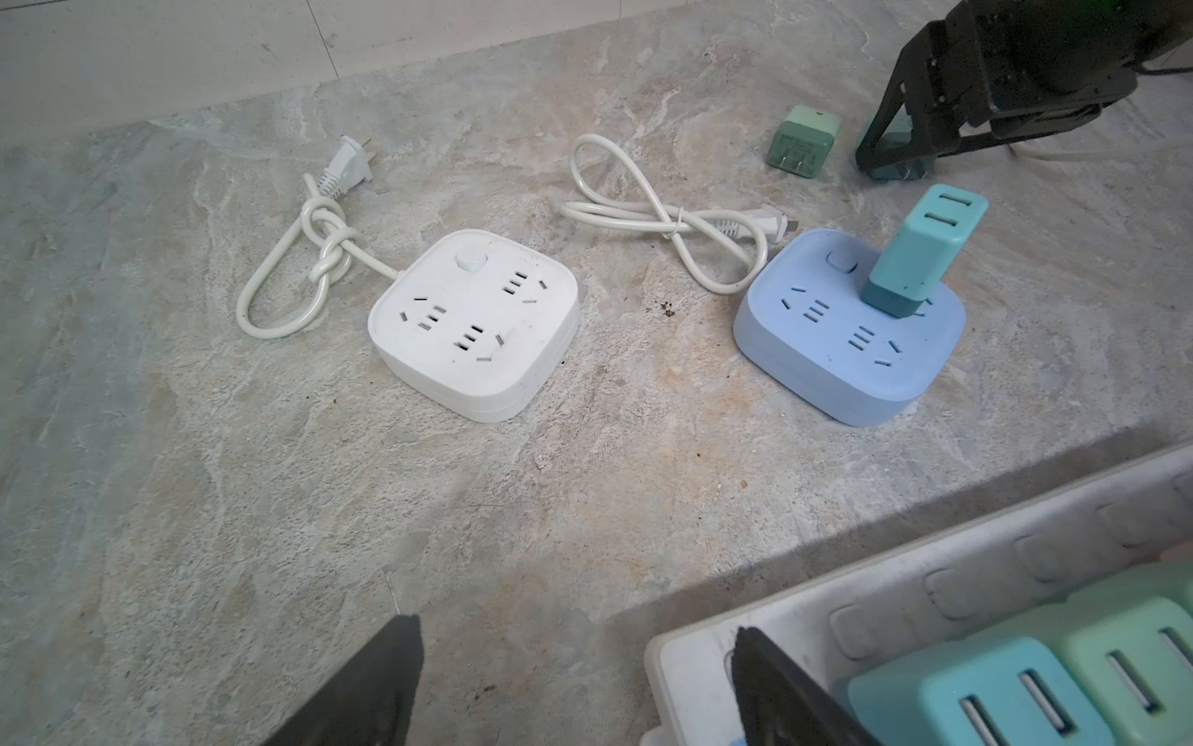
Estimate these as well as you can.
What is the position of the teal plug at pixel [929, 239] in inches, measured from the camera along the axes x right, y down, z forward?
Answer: (6.3, -2.6, 7.4)
